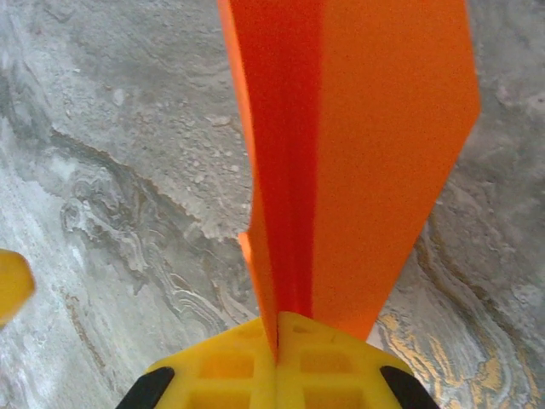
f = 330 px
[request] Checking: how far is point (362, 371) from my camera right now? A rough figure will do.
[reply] about 6 cm
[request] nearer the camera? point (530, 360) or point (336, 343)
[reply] point (336, 343)
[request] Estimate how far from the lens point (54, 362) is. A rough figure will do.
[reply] about 26 cm
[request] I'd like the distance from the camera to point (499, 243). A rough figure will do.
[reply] about 10 cm
